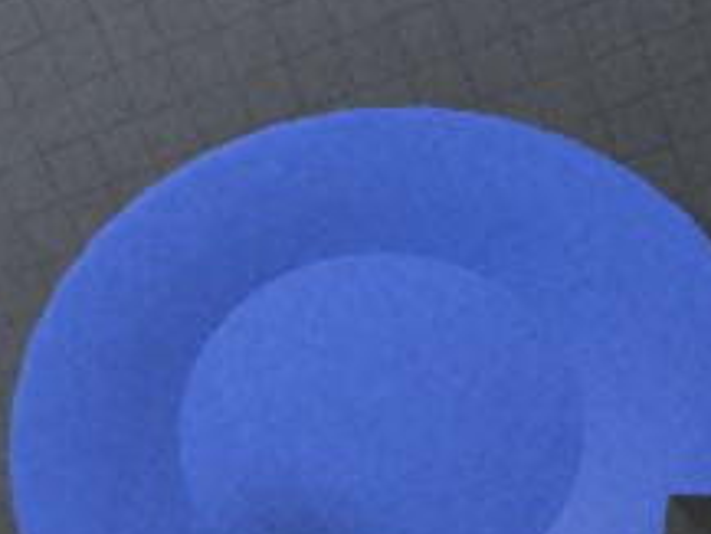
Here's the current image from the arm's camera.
Q1. How far are point x=63, y=381 and the plate at x=388, y=430 from each other? No need to be exact.
A1. The plate at x=388, y=430 lies at a distance from point x=63, y=381 of about 3 inches.

Q2. Checking: how far is the plate at x=388, y=430 from my camera right now? No need to be exact.
A2. The camera sees the plate at x=388, y=430 at a depth of 9 inches.

Q3. Measure how far point x=93, y=332 and point x=424, y=525 are from each other. No need to be exact.
A3. Point x=93, y=332 and point x=424, y=525 are 4 inches apart.

Q4. Looking at this photo, what's the depth of point x=142, y=502? No need to be exact.
A4. In camera coordinates, point x=142, y=502 has a depth of 8 inches.

Q5. What distance separates point x=93, y=332 from the camera? No need to be exact.
A5. The range from the camera to point x=93, y=332 is 8 inches.

Q6. which is nearer, point x=50, y=47 or point x=424, y=525
A6. From the camera's viewpoint, the closer of point x=50, y=47 and point x=424, y=525 is point x=50, y=47.

